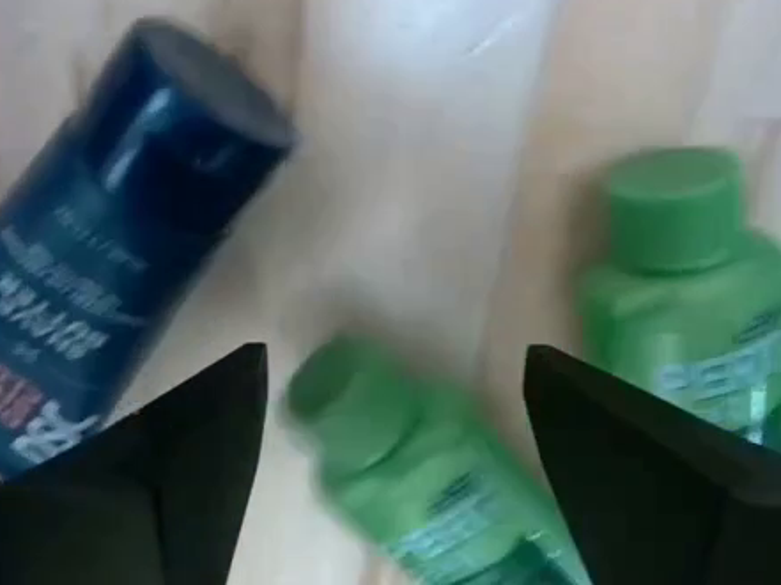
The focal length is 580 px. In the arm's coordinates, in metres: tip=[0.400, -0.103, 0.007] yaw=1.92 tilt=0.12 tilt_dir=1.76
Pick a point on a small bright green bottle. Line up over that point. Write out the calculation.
Small bright green bottle: pixel (422, 463)
Where the gripper would land: (392, 348)
Gap right in the image ≈ 0.004 m
Gap up in the image ≈ -0.021 m
Image right, in the arm's axes = (cos(yaw), sin(yaw)) = (cos(1.92), sin(1.92)) = (-0.342, 0.940)
Image up, in the arm's axes = (-sin(yaw), cos(yaw)) = (-0.940, -0.342)
Move = gap right * image right + gap up * image up = 0.004 * (-0.342, 0.940) + (-0.021) * (-0.940, -0.342) = (0.018, 0.011) m
New position = tip + move = (0.400, -0.103) + (0.018, 0.011) = (0.418, -0.092) m
Length of the move = sqrt(0.018^2 + 0.011^2) = 0.021 m
Already lined up (within 0.02 m)? 0.021 >= 0.02, so no
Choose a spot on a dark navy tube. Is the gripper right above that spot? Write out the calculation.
Dark navy tube: pixel (68, 321)
Where the gripper would land: (392, 348)
Gap right in the image ≈ -0.056 m
Gap up in the image ≈ 0.015 m
Image right, in the arm's axes = (cos(yaw), sin(yaw)) = (cos(1.92), sin(1.92)) = (-0.342, 0.940)
Image up, in the arm's axes = (-sin(yaw), cos(yaw)) = (-0.940, -0.342)
Move = gap right * image right + gap up * image up = -0.056 * (-0.342, 0.940) + 0.015 * (-0.940, -0.342) = (0.005, -0.058) m
New position = tip + move = (0.400, -0.103) + (0.005, -0.058) = (0.405, -0.161) m
Length of the move = sqrt(0.005^2 + (-0.058)^2) = 0.058 m
Lined up (within 0.02 m)? 0.058 >= 0.02, so no
